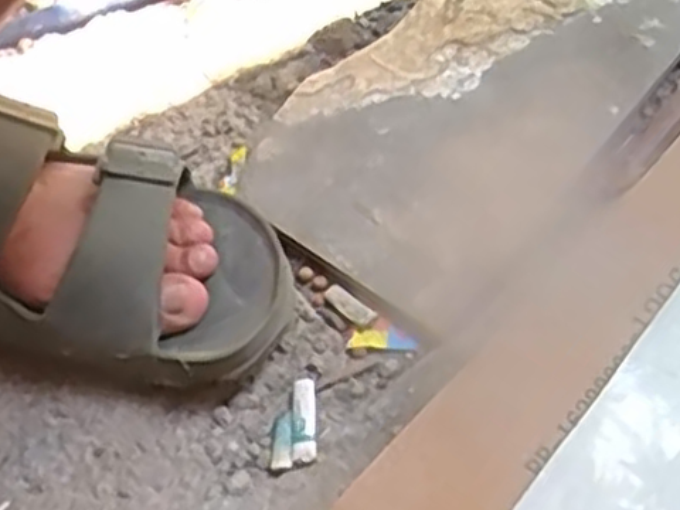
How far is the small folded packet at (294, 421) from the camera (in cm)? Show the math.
Opposite edges: (298, 378), (298, 467)
Physical span ≈ 4.1 cm
Span in the image = 467 − 378 = 89 px
Focal length ≈ 890 px
Depth = focal length × physical span / span in the image = 890 × 4.1 / 89 = 41.0 cm
